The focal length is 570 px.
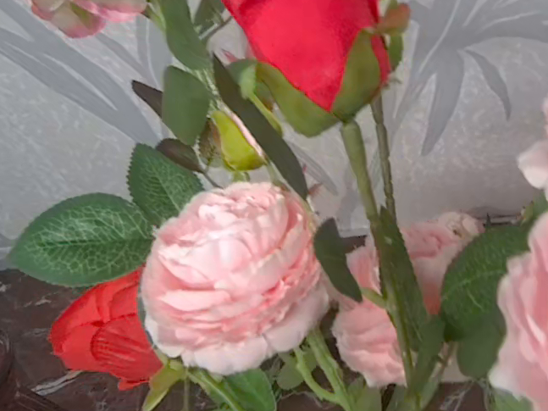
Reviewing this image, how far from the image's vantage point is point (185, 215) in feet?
0.79

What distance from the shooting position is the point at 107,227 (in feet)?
0.88

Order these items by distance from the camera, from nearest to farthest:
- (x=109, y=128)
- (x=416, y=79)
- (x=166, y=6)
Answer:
(x=166, y=6)
(x=416, y=79)
(x=109, y=128)

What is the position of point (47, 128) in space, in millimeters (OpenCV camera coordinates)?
(-272, -94, 850)

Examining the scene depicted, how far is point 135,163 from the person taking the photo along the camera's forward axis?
279 millimetres

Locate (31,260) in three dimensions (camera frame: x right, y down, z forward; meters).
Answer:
(-0.089, 0.020, 0.264)

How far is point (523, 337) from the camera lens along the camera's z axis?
0.12 m

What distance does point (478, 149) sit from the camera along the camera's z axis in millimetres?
670

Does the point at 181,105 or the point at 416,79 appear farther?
the point at 416,79

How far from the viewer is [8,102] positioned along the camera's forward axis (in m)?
0.84

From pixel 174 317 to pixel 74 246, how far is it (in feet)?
0.20

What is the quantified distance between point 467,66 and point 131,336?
45.6 centimetres

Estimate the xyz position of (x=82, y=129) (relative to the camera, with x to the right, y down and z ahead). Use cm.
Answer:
(-22.8, -9.2, 83.4)

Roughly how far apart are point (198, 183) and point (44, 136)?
63.9 centimetres

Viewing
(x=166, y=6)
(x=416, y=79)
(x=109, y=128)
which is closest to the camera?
(x=166, y=6)

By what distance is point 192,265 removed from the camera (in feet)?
0.73

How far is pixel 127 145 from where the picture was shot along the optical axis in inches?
32.75

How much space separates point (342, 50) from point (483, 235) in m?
0.09

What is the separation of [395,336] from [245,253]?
66 millimetres

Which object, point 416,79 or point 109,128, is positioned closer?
point 416,79

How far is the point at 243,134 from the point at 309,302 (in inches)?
2.83

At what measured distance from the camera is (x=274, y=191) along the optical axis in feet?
0.78
